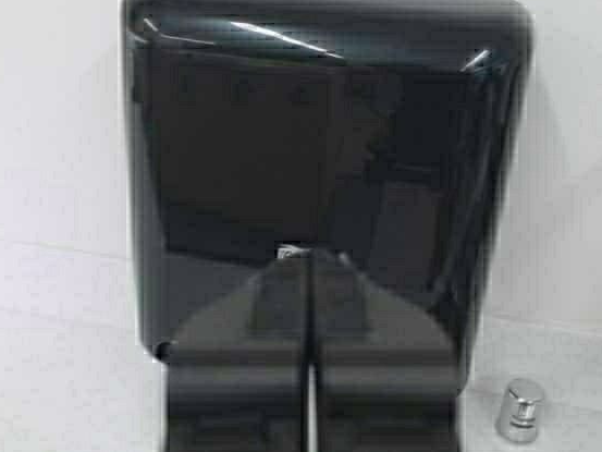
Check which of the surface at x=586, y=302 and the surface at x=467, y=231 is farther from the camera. the surface at x=586, y=302
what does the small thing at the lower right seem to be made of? it looks like it's made of shiny, chrome-like metal.
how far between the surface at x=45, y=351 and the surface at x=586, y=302 22.4 inches
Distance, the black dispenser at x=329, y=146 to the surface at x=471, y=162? 4.0 inches
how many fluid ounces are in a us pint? 16 fluid ounces
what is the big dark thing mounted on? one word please wall
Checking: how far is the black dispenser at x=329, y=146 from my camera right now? 19.9 inches
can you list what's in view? black dispenser, small silver knob, white wall, gripper fingers
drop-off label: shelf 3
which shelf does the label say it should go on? the label says it should go on shelf 3.
